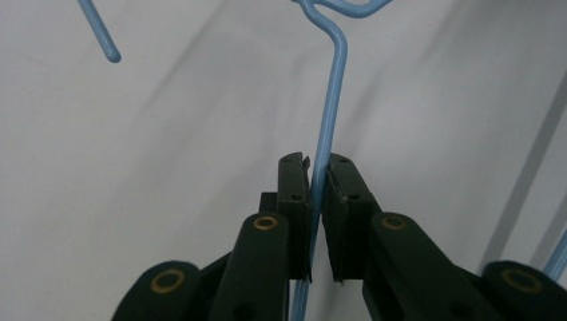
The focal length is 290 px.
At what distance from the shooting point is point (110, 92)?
15.5cm

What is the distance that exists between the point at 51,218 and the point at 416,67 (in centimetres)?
18.9

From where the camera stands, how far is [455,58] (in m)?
0.133

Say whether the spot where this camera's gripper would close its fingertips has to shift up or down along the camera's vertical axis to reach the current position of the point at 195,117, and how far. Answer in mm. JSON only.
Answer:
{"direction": "up", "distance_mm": 29}

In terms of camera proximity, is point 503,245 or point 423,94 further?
point 423,94

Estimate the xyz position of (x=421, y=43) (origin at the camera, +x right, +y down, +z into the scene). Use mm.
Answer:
(66, -56, 137)

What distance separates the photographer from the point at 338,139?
0.131 metres

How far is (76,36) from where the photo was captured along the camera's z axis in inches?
6.63

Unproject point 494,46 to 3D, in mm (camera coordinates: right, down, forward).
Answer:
(96, -52, 132)

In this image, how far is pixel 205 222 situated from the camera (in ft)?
0.424

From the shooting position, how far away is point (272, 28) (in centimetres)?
15.1

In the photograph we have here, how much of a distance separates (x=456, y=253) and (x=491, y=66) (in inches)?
3.34

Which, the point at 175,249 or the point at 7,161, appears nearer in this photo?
the point at 175,249

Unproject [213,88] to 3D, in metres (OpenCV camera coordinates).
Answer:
(-0.036, -0.036, 0.146)

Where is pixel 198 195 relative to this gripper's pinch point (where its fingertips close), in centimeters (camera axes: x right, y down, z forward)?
(-4.9, 0.9, 1.9)

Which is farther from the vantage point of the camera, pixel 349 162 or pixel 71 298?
pixel 71 298

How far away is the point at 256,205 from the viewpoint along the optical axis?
0.420ft

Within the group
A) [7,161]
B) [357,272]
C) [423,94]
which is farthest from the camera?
[7,161]

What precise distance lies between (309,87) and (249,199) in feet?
0.197

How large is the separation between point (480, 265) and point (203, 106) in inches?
5.42

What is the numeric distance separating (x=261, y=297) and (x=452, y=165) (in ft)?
0.343

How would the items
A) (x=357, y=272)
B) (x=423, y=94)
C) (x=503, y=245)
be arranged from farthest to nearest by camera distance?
(x=423, y=94), (x=503, y=245), (x=357, y=272)

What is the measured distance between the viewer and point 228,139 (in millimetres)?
138

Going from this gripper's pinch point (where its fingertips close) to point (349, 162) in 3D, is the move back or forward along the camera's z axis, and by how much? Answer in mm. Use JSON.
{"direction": "back", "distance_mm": 21}

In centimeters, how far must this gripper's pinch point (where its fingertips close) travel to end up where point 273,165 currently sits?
2.4

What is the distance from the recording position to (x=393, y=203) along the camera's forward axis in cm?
12.0

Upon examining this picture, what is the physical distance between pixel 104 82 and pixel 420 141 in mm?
164
